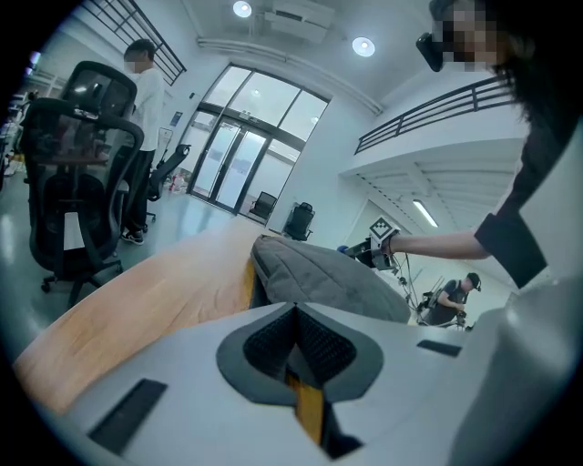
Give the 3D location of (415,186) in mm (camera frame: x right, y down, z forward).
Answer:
(2620, -1024, 2279)

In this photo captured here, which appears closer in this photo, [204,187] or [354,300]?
[354,300]

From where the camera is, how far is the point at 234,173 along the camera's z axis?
11.756 feet

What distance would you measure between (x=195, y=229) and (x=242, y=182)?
7.377ft

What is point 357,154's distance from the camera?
3.064m

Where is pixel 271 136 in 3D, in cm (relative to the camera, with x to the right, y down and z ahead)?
(-60.6, -282.3, 345.4)

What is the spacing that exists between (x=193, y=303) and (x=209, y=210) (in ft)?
11.695

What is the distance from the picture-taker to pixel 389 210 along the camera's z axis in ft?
13.224

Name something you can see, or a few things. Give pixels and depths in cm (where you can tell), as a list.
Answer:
- black office chair [78, 181]
- grey backpack [319, 270]: 21.4 cm

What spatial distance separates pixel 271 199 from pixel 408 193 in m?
3.582

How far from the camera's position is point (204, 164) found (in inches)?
133.53

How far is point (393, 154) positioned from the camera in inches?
70.19

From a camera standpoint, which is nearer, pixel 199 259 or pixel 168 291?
pixel 168 291

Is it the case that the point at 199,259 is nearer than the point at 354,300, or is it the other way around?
the point at 354,300

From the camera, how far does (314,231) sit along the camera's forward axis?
3.931 m

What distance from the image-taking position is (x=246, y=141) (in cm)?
341.9

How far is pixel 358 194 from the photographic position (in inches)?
150.49

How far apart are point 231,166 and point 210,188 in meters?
0.902
